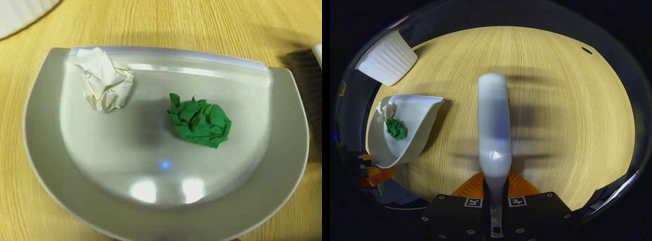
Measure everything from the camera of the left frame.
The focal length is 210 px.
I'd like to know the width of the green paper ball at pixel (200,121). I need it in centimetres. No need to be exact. approx. 5 centimetres
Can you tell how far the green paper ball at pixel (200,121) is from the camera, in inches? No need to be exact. approx. 6 inches
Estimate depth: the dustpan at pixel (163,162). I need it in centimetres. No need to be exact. approx. 15 centimetres
